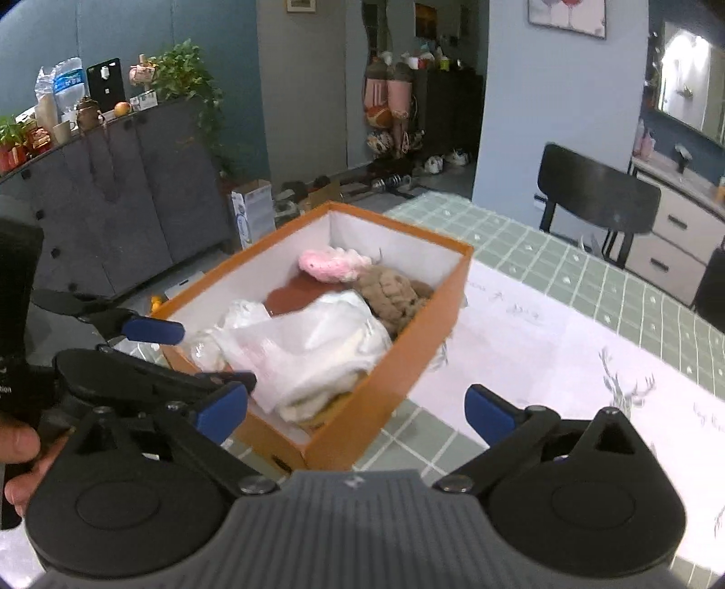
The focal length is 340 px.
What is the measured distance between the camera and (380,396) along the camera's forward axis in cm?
27.9

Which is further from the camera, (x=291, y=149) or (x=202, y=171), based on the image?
(x=291, y=149)

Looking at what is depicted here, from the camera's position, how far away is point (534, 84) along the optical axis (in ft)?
4.616

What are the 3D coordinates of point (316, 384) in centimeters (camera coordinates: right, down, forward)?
(-3.4, 6.5, 27.0)

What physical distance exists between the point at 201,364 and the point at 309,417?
12.5cm

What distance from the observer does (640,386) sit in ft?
1.104

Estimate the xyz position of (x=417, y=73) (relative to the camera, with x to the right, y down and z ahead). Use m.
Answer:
(0.531, -2.051, 2.473)

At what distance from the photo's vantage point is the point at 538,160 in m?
1.659

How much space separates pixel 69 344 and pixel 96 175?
1550 mm

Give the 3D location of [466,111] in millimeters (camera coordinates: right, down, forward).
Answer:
(1148, -2042, 3046)

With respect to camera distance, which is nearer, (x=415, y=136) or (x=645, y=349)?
(x=645, y=349)

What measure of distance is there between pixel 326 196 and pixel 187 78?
44.45 inches

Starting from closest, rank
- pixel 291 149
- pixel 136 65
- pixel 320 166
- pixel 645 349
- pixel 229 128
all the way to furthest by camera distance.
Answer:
pixel 645 349 < pixel 136 65 < pixel 229 128 < pixel 291 149 < pixel 320 166

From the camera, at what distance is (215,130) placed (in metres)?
1.473

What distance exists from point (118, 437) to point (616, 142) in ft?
6.756

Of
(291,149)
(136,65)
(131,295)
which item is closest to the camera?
(136,65)

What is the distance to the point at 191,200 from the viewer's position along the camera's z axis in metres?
1.576

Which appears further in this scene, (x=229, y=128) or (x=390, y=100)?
(x=390, y=100)

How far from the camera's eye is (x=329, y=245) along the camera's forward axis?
50.3cm

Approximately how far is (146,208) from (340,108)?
69.31 inches

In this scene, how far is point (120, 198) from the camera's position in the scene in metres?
1.259

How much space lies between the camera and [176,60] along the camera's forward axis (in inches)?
45.75

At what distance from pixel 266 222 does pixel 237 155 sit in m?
0.510
